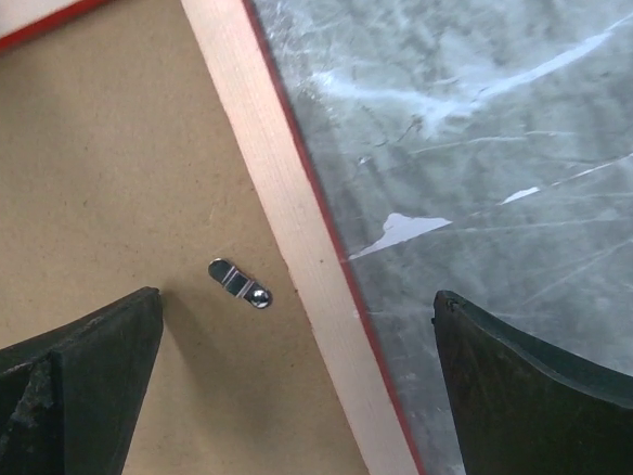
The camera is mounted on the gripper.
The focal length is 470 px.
Q1. Taking depth into account, what's the distance between the surface at (452, 290) and the surface at (255, 46) in inches?
A1. 3.9

Q2. Tell me if the surface at (556, 291) is farther away than the surface at (255, 46). (yes/no)
A2. yes

Q3. Looking at this photo, what's the depth of the surface at (151, 201) in inches?
A3. 5.9

Q4. Not the pixel distance, the real one: how far is the surface at (483, 459) from the surface at (151, 201) in inches?
A4. 4.6

Q5. Estimate the true distance between the surface at (522, 140) and the surface at (556, 291). (Unit: inches)
A5. 2.0

